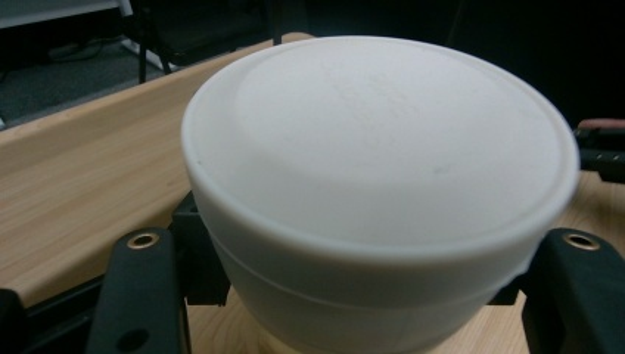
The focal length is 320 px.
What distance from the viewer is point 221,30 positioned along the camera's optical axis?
1081 mm

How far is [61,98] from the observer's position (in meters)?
1.312

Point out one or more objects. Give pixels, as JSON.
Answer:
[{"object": "cream-white round plastic lid", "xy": [376, 139]}]

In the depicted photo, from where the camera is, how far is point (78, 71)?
1.491 metres

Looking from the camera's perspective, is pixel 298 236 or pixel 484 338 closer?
pixel 298 236

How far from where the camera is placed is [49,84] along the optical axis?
1385mm

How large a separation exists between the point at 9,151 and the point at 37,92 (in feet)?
4.763

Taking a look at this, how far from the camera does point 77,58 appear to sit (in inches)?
62.53

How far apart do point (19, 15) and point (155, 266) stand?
1.834m

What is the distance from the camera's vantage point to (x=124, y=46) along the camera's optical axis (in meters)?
1.726

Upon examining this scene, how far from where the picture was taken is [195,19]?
3.599ft

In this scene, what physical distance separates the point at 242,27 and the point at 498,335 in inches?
46.13

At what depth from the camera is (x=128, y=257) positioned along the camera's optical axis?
0.070 meters

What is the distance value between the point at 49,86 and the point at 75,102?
0.208m

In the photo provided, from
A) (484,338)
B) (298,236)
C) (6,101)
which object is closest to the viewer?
(298,236)

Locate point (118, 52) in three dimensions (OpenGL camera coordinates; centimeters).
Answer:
(-102.1, 65.7, -167.0)

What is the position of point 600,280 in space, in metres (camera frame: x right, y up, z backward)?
(0.056, -0.020, -0.062)

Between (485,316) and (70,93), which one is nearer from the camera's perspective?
(485,316)
